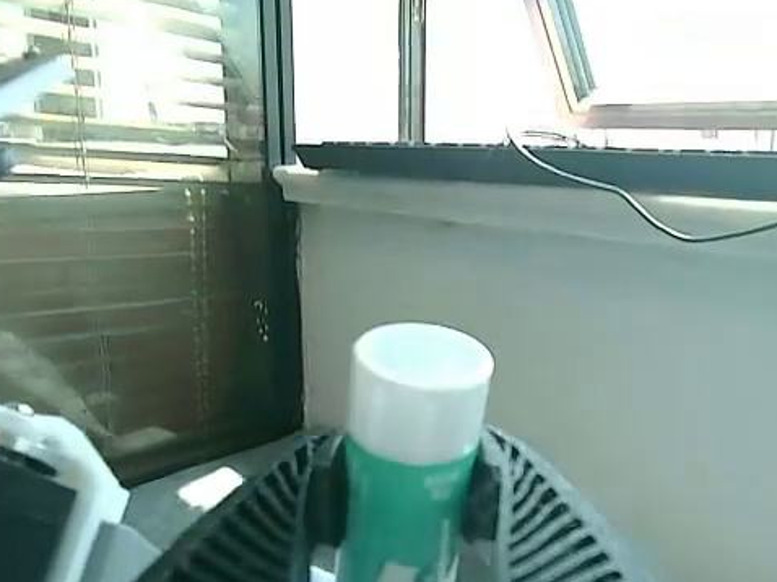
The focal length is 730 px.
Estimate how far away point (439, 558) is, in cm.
11.6
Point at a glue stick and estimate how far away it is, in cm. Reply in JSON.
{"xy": [408, 512], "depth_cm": 11.1}
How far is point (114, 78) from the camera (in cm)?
64.8
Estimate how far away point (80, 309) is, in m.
0.651
